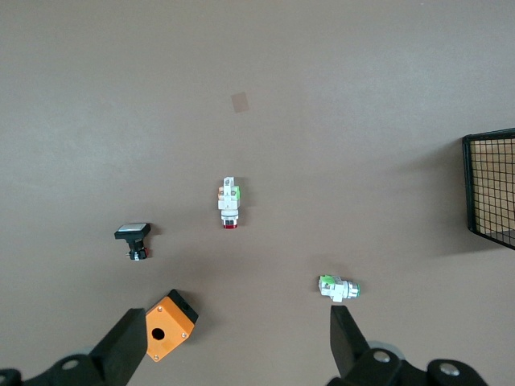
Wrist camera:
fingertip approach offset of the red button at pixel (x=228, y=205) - 0.327 m.
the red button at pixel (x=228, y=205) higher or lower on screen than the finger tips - Higher.
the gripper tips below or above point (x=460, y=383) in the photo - Above.
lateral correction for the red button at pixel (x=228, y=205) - Left.
